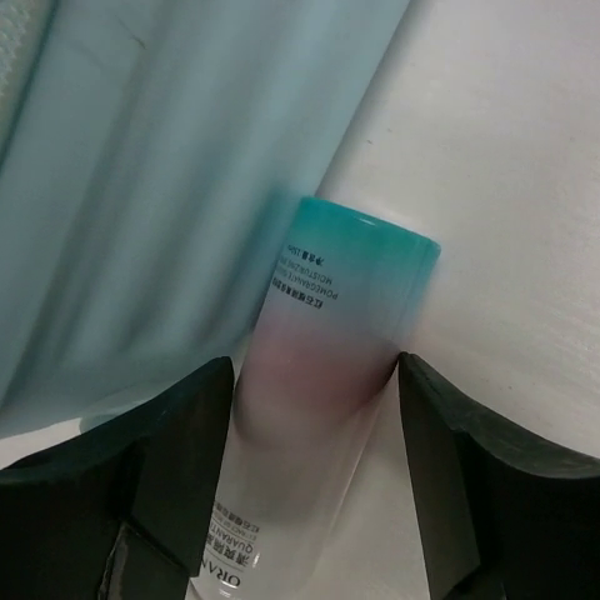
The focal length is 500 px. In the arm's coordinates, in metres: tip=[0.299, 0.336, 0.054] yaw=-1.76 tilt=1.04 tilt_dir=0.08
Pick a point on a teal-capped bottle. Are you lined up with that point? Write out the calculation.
Teal-capped bottle: at (336, 313)
Where the gripper would land if lowered straight down: (315, 367)
Gap right in the image ≈ 0.015 m
Gap up in the image ≈ 0.014 m
Image right, in the arm's axes = (cos(yaw), sin(yaw)) = (cos(-1.76), sin(-1.76)) = (-0.188, -0.982)
Image up, in the arm's axes = (-sin(yaw), cos(yaw)) = (0.982, -0.188)
Move = gap right · image right + gap up · image up = 0.015 · (-0.188, -0.982) + 0.014 · (0.982, -0.188) = (0.011, -0.017) m
Goal = tip + move = (0.299, 0.336) + (0.011, -0.017) = (0.310, 0.319) m
Distance to move = √(0.011² + (-0.017)²) = 0.02025 m
Lined up (within 0.02 m)? 0.02025 ≥ 0.02, so no
